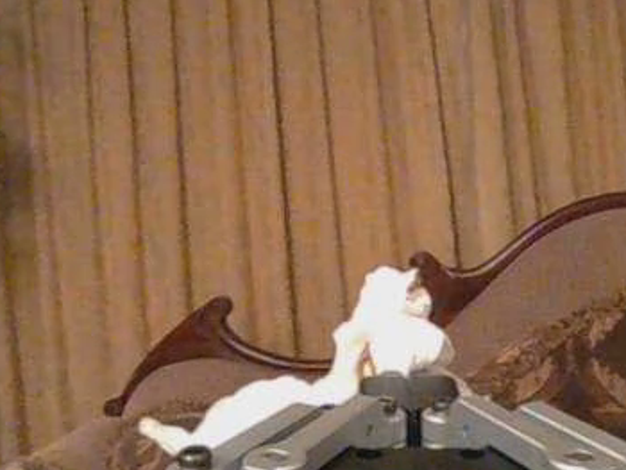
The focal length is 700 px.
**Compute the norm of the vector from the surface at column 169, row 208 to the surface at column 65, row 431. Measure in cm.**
88 centimeters

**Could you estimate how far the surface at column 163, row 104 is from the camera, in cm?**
247 centimeters

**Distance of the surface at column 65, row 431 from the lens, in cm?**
255 centimeters

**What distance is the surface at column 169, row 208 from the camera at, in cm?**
248 centimeters

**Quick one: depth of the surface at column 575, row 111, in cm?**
217 centimeters

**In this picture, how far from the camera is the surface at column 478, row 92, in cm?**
222 centimeters

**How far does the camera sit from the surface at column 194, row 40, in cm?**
244 centimeters

